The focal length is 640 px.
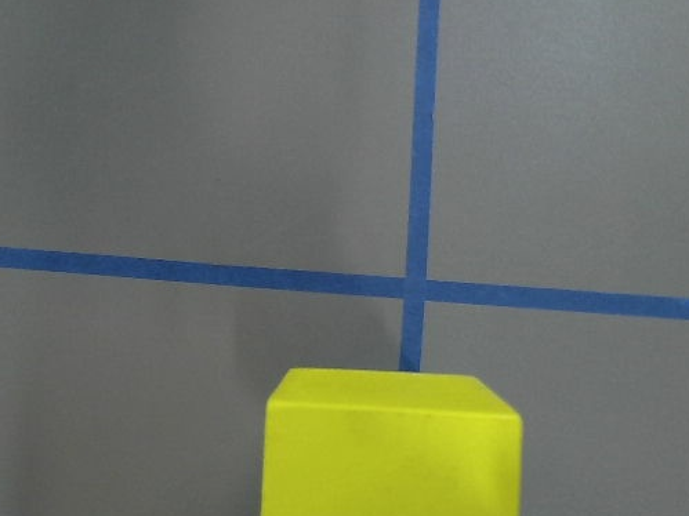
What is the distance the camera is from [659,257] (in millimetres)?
305

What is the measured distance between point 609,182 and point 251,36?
0.19m

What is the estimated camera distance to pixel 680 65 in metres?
0.31

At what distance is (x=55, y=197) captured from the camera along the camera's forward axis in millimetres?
313

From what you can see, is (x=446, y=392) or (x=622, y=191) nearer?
(x=446, y=392)

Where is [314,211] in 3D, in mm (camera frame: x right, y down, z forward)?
(-15, -22, 310)

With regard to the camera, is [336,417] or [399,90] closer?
[336,417]

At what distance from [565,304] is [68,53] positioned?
10.75 inches

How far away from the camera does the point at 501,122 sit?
1.020 feet

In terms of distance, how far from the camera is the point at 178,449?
0.30m

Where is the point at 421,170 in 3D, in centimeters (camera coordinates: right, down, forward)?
(3.7, -4.2, 31.0)

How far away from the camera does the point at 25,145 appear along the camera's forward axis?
1.036 ft

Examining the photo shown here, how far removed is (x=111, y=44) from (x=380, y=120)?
0.14 metres

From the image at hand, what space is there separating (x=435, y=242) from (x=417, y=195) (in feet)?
0.08

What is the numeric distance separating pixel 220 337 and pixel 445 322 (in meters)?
0.11

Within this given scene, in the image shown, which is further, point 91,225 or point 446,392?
point 91,225

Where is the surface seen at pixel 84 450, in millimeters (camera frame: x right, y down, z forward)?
(-124, 92, 304)

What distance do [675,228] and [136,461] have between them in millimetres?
279

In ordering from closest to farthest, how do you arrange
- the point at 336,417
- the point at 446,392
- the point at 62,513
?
the point at 336,417 → the point at 446,392 → the point at 62,513

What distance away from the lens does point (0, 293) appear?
12.23 inches

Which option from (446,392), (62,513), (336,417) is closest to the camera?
(336,417)

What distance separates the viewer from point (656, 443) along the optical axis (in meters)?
0.30

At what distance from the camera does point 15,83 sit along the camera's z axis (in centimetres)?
31.8
